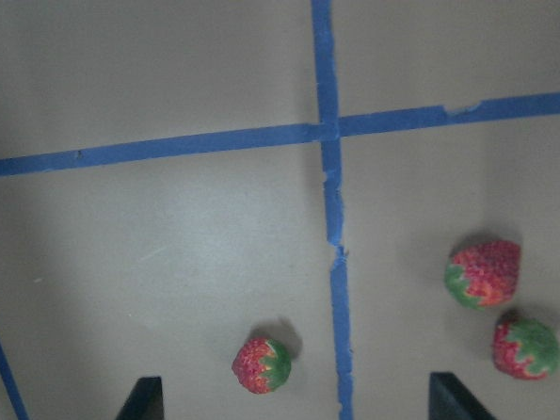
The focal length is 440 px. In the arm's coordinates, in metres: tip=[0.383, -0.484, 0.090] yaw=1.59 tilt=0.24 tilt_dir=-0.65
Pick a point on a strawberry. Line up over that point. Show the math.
Strawberry: pixel (262, 363)
Where the gripper would land: (306, 282)
Gap right in the picture: about -0.024 m
Gap up in the picture: about -0.042 m
Picture right, in the arm's axes = (cos(yaw), sin(yaw)) = (cos(1.59), sin(1.59)) = (-0.019, 1.000)
Picture up, in the arm's axes = (-sin(yaw), cos(yaw)) = (-1.000, -0.019)
Move = gap right * picture right + gap up * picture up = -0.024 * (-0.019, 1.000) + (-0.042) * (-1.000, -0.019) = (0.042, -0.023) m
Target = tip + move = (0.383, -0.484) + (0.042, -0.023) = (0.425, -0.507) m
Distance to move = sqrt(0.042^2 + (-0.023)^2) = 0.048 m
Lined up to begin with (within 0.02 m)? 0.048 >= 0.02, so no
